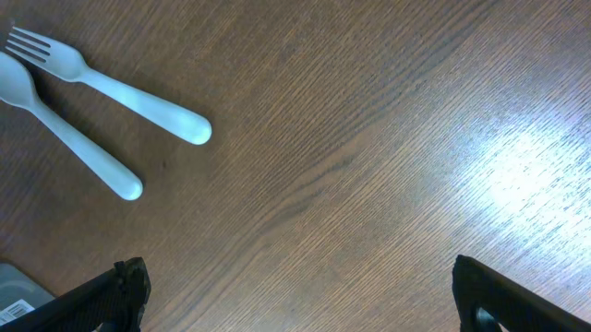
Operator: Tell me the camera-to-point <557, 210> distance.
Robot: ~22.4 centimetres.
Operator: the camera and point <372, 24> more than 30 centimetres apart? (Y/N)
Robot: N.
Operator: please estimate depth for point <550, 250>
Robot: ~23.0 centimetres.
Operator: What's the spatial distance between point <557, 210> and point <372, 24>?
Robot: ~19.7 centimetres.
